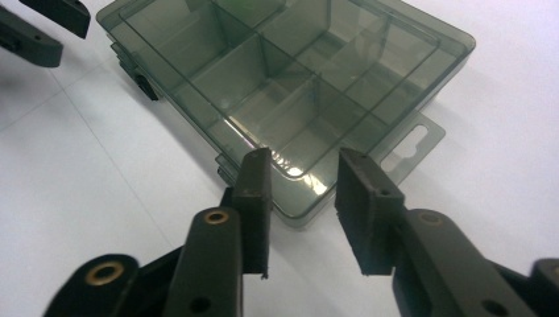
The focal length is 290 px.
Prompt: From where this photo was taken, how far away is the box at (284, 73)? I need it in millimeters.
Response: approximately 187 mm

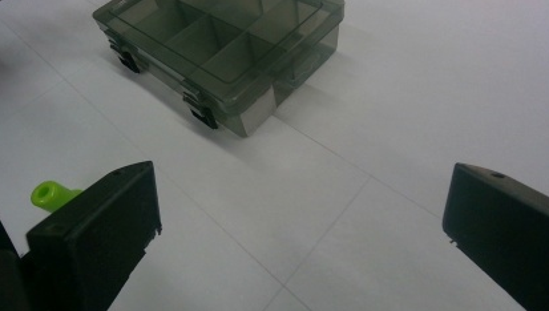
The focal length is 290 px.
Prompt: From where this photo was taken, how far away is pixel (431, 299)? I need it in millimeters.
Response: approximately 157 mm

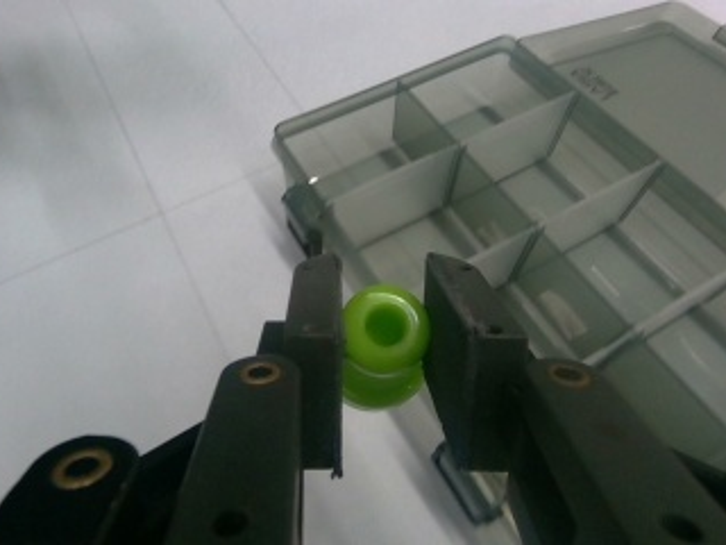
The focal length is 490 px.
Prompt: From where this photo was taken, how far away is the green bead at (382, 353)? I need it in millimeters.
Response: approximately 98 mm

